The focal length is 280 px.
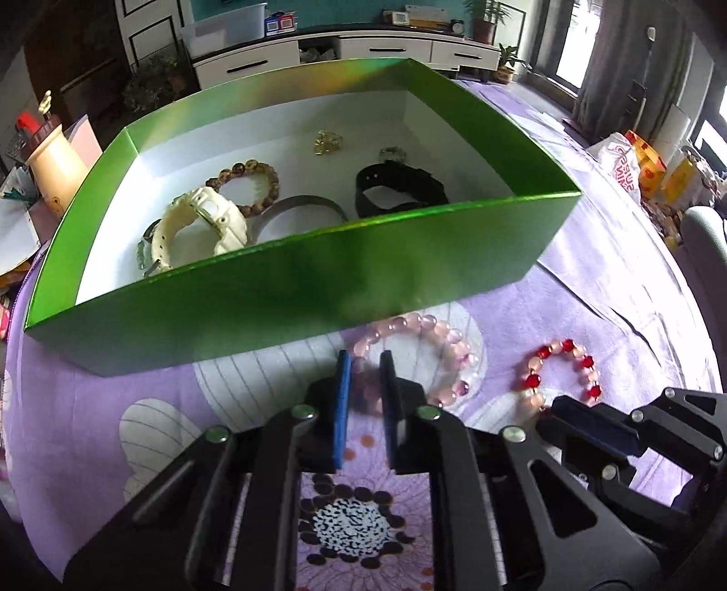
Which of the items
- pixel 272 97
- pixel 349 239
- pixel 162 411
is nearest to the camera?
pixel 349 239

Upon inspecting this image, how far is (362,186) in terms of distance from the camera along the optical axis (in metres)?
0.17

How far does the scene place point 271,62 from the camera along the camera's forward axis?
112.5cm

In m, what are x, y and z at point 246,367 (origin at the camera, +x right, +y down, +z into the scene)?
(-0.059, 0.039, 0.127)

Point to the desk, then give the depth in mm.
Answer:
(591, 296), 148 mm

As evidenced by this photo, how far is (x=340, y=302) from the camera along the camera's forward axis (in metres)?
0.11

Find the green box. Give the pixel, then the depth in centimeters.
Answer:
(318, 277), 9.1 centimeters

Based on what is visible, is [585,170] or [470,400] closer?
[470,400]

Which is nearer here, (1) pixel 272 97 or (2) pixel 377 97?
(1) pixel 272 97

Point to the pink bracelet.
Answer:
[425,359]

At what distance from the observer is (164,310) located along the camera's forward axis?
8.0 centimetres

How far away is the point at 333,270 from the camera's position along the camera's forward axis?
0.295ft

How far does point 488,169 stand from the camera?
15.1cm

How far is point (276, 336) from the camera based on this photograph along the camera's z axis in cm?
12.3

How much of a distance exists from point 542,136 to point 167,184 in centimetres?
43.2

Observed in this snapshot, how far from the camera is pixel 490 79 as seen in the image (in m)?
1.62

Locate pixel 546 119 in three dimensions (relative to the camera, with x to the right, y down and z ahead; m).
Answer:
(0.283, -0.261, 0.304)

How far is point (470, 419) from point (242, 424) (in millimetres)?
107

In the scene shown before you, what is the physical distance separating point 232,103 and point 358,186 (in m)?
0.15

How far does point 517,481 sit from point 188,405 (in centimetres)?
14.4
